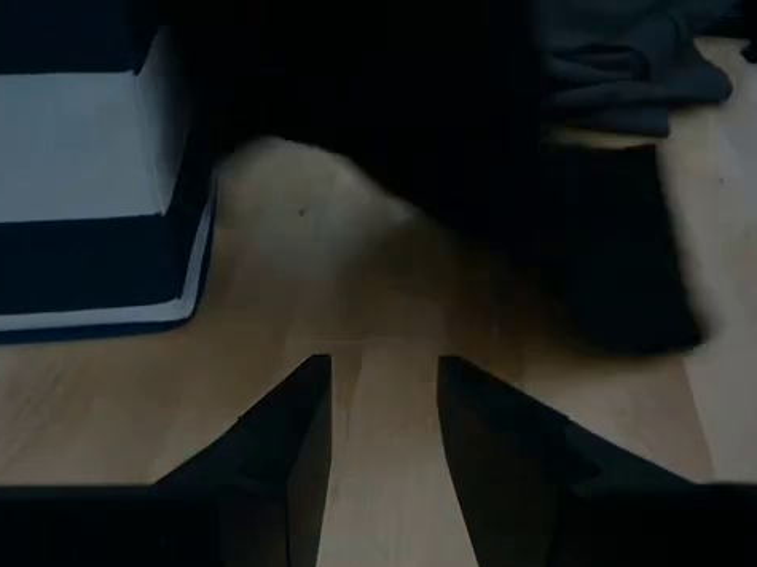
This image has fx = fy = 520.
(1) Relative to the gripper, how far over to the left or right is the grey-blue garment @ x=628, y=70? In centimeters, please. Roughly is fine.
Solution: right by 23
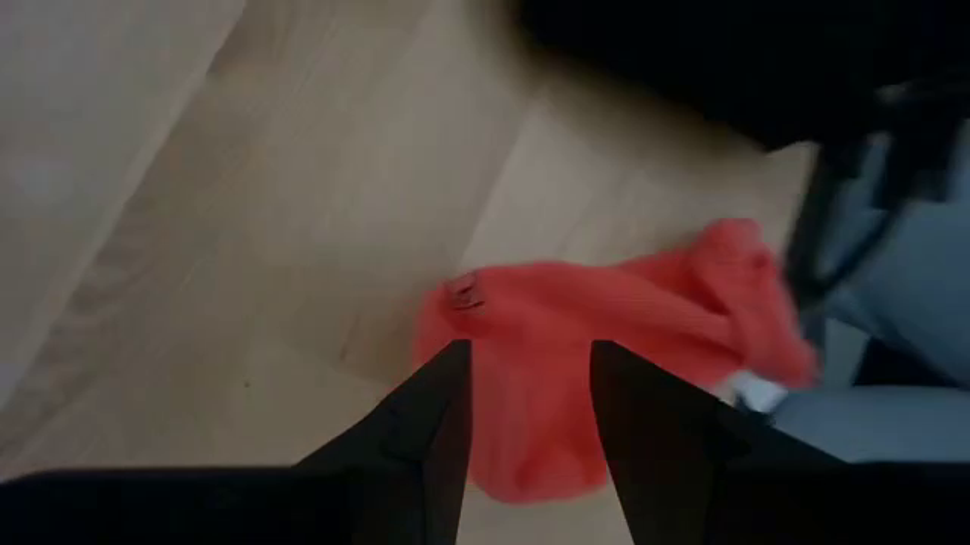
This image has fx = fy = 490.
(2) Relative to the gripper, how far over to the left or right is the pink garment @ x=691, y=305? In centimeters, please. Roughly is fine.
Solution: right by 5
